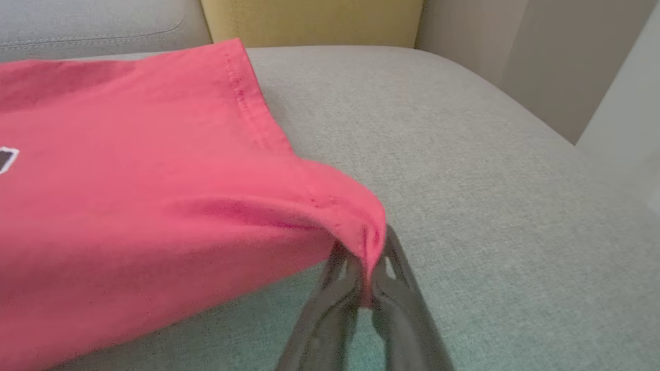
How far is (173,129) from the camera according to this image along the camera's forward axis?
0.222 m

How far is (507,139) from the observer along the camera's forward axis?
0.275m

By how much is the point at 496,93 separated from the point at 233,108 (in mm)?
272

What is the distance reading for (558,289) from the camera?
0.566 feet

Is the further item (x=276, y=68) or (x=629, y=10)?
(x=629, y=10)

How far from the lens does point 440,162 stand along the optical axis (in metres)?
0.240

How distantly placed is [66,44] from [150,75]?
32.4 cm

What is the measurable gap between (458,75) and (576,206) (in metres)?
0.213

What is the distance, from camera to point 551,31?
0.428 meters

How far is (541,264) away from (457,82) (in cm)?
23.4

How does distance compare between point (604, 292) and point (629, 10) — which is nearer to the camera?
point (604, 292)

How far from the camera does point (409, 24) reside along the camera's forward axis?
553 mm

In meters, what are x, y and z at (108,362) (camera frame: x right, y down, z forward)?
(-0.083, 0.066, 0.134)

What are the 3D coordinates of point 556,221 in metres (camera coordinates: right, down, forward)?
(0.143, 0.022, 0.210)

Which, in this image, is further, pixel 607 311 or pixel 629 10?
pixel 629 10

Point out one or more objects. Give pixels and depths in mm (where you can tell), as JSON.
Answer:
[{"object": "red jersey", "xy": [82, 207]}, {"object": "grey seat", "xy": [549, 244], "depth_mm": 195}]

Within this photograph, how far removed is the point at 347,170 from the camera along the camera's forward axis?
0.223m

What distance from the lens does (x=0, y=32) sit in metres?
0.468
